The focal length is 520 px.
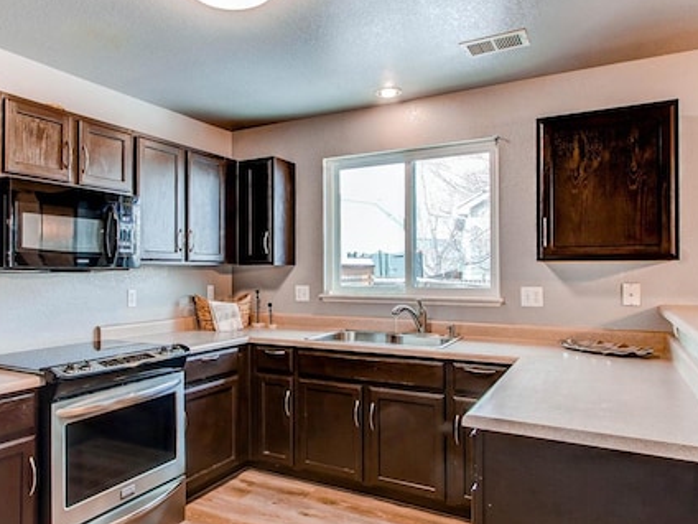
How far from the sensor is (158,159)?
10.2ft

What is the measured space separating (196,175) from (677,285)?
9.41 ft

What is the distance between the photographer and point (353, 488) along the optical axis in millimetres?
3062

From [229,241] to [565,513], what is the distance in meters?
2.80

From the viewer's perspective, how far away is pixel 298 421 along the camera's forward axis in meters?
3.18

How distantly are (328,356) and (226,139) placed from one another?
2075 mm

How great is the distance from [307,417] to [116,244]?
1511 millimetres

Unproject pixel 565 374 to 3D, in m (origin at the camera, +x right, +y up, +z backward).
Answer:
(0.89, -0.47, -2.26)

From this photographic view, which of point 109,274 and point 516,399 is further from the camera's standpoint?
point 109,274

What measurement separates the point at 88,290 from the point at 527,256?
2633mm

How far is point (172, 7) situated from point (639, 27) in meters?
2.12

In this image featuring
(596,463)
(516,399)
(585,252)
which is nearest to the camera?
(596,463)

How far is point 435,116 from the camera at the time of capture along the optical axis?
346cm

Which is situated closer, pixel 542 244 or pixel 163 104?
pixel 542 244

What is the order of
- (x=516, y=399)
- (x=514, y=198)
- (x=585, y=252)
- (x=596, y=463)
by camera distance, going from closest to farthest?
(x=596, y=463) → (x=516, y=399) → (x=585, y=252) → (x=514, y=198)

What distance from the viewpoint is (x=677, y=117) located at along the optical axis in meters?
2.61

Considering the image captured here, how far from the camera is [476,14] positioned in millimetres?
2347

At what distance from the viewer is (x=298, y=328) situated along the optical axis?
151 inches

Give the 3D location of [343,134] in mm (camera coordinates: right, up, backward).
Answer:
(-55, 918, -3754)

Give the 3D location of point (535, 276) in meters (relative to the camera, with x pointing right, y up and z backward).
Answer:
(1.09, -0.08, -3.21)

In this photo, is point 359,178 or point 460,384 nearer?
point 460,384

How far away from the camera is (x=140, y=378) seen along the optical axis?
2465 mm

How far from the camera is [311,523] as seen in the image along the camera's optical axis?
2.69 metres
